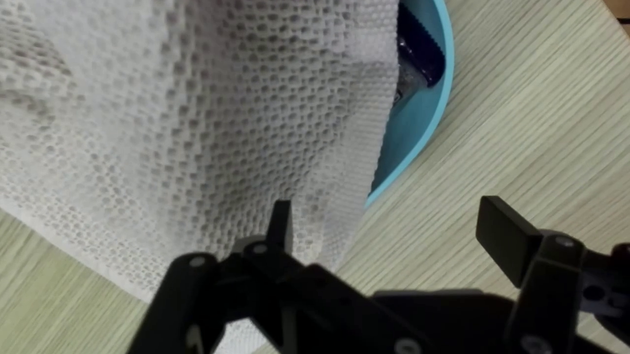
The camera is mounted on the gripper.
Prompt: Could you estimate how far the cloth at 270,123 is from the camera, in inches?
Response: 5.7

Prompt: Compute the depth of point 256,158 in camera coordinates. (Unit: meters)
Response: 0.147

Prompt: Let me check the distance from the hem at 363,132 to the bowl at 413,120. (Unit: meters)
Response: 0.036

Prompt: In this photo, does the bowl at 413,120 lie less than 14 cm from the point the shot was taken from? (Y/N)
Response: N

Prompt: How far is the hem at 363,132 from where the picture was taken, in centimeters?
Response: 16.1

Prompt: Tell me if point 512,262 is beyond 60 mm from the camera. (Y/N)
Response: Y

